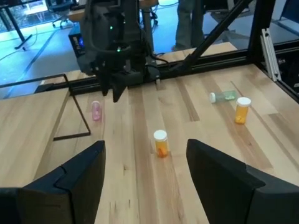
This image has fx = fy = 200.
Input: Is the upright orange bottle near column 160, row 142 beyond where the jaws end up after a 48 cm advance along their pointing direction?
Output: nope
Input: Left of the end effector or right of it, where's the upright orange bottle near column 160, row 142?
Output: right
